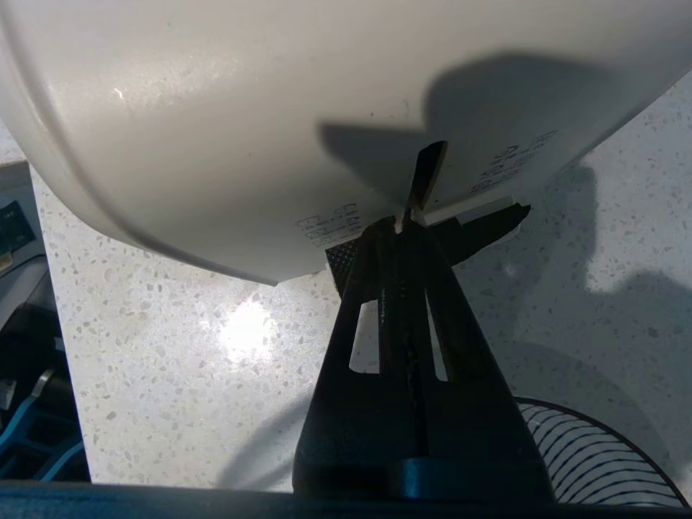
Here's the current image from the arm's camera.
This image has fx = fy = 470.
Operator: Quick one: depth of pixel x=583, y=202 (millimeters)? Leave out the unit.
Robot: 224
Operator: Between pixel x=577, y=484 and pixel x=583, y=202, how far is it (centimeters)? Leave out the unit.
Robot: 13.1
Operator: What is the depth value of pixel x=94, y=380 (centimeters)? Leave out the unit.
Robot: 22.8
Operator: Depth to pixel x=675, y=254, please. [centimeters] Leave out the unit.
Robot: 22.0
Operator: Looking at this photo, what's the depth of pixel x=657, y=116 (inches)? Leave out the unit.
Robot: 8.8
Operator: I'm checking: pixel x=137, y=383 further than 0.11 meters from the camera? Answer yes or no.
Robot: yes
